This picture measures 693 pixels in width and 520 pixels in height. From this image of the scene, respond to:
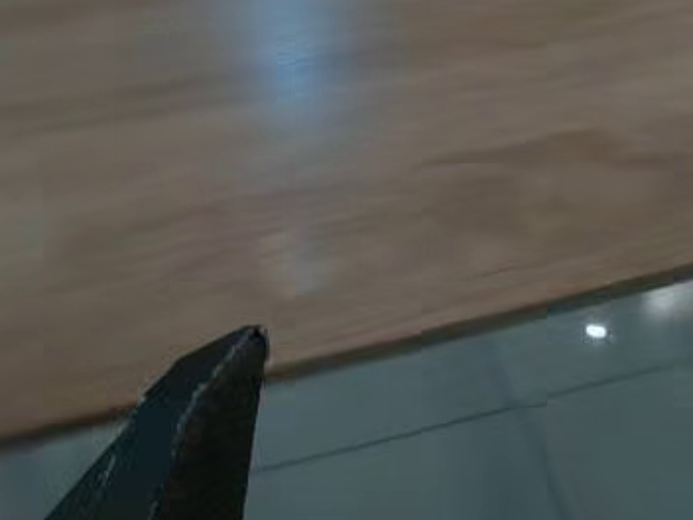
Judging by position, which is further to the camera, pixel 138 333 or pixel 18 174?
pixel 18 174

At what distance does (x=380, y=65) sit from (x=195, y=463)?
0.226 m

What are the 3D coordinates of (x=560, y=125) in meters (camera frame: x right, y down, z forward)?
(0.070, -0.044, 0.257)

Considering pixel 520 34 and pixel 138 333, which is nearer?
pixel 138 333

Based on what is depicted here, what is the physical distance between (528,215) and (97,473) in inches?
6.63

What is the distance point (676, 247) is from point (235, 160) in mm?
133

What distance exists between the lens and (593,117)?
0.851 feet

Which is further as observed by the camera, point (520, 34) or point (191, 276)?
point (520, 34)

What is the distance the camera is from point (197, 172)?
0.250 meters

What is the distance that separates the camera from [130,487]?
0.077 metres

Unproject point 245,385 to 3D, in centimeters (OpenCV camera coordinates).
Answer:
(-1.2, 1.5, 10.2)

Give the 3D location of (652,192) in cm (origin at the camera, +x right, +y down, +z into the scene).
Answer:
(9.1, -2.0, 23.1)

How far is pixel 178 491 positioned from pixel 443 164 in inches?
7.09

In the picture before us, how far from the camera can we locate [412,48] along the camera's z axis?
0.976 ft

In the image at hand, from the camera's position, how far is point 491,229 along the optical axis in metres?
0.224

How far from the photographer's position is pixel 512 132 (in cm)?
25.5

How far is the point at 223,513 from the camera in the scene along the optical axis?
0.304 feet

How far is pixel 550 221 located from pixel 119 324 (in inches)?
4.63

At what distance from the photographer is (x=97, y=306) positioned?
0.693ft

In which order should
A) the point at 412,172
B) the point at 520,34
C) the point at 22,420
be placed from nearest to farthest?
the point at 22,420, the point at 412,172, the point at 520,34

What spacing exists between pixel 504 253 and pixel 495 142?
51 millimetres

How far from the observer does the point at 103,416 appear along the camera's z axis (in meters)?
0.189

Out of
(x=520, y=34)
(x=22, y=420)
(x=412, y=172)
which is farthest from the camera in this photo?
(x=520, y=34)
